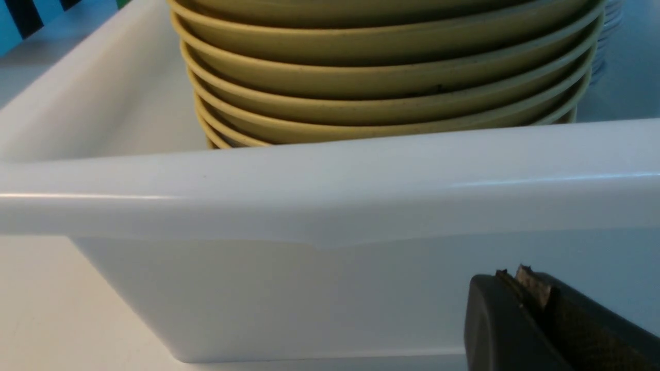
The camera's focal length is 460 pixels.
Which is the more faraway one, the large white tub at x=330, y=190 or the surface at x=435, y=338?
The surface at x=435, y=338
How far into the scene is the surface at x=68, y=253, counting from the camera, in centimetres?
~33.0 centimetres
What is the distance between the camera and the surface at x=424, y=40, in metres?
~0.169 metres
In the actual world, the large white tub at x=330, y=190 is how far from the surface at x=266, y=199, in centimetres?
~1.8 centimetres
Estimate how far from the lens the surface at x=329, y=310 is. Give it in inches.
~8.2 inches
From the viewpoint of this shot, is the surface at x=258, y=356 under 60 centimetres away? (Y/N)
Y
